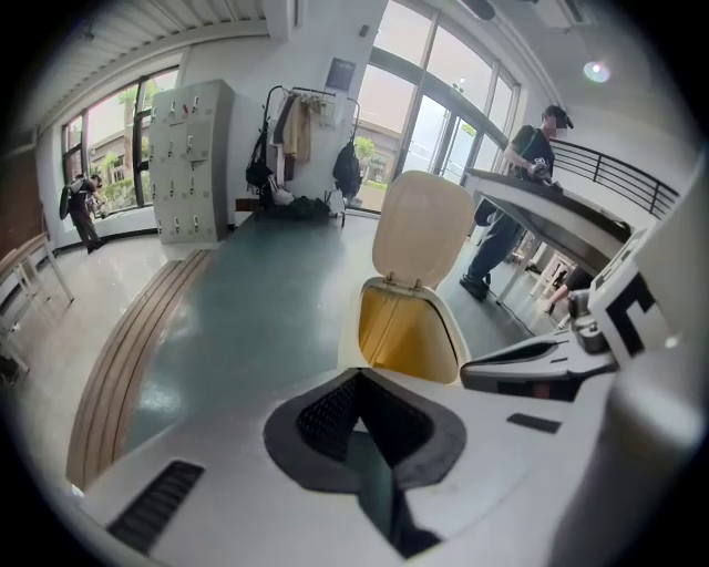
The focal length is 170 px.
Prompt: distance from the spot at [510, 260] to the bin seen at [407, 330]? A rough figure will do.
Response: 459 cm.

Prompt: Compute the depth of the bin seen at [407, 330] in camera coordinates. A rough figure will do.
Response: 45 cm.

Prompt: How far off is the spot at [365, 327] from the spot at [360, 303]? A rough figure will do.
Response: 19 cm.

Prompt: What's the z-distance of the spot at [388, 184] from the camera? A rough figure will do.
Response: 253 cm.

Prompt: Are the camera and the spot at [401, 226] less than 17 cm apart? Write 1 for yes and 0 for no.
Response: 0

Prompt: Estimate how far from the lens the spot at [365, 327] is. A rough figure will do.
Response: 45 cm.

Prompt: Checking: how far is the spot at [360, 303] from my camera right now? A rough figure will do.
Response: 29 cm.

